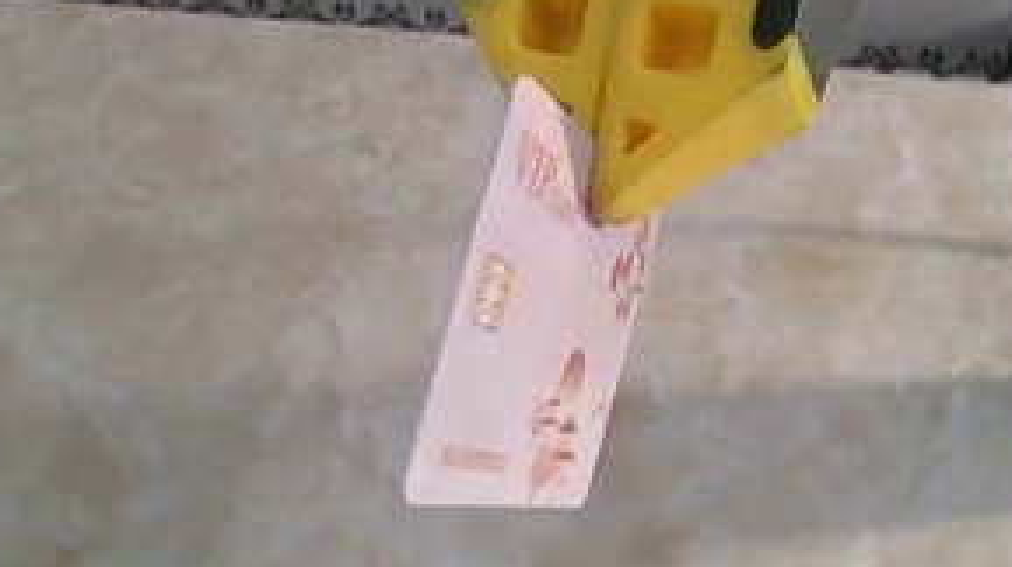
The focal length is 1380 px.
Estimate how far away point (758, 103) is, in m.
0.194
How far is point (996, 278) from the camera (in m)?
0.599
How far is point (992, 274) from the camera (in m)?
0.599
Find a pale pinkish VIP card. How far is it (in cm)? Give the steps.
Location: (548, 299)
Edge pixels: (489, 506), (587, 159)
Size in pixels = sqrt((587 - 489)**2 + (506 - 159)**2) = 361 px
Real size ~ 5.1 cm
Depth = focal length * real size / size in pixels = 1380 * 5.1 / 361 = 19.5 cm
